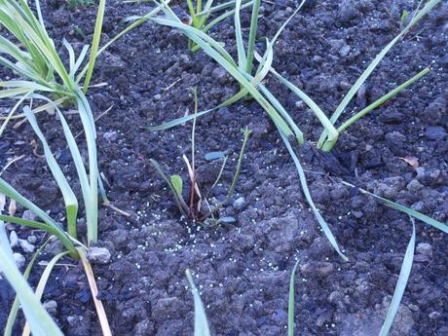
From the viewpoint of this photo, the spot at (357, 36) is 1.162 m away.
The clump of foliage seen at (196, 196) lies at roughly 0.968 m from the camera.
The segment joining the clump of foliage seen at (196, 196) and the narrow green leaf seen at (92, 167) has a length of 0.124 m.
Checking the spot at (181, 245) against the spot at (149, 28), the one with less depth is the spot at (181, 245).
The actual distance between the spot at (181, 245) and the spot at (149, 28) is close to 0.379 m.
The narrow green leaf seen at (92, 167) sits 0.909 m from the camera.
